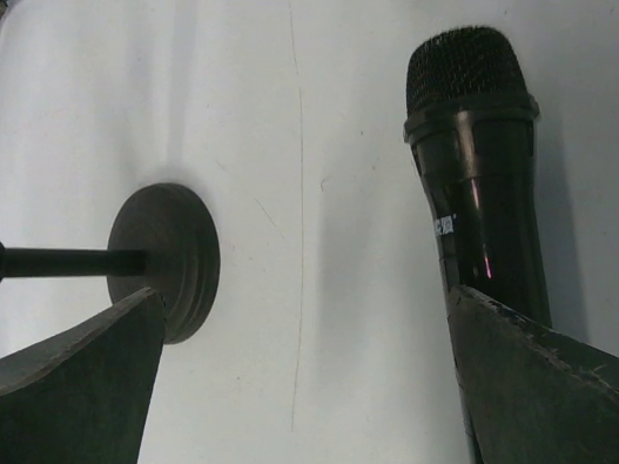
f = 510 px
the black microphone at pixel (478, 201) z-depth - 7.0 in.
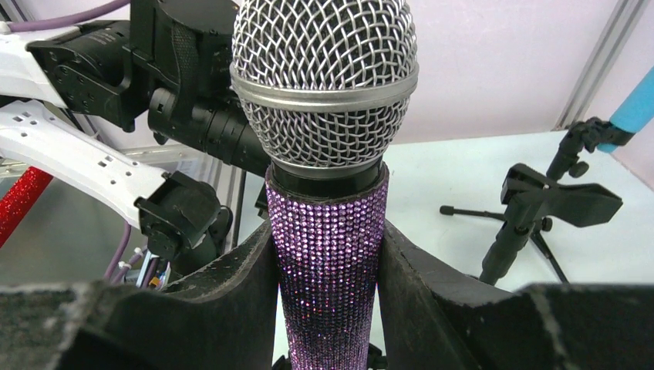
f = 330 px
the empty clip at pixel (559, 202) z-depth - 10.0 in.
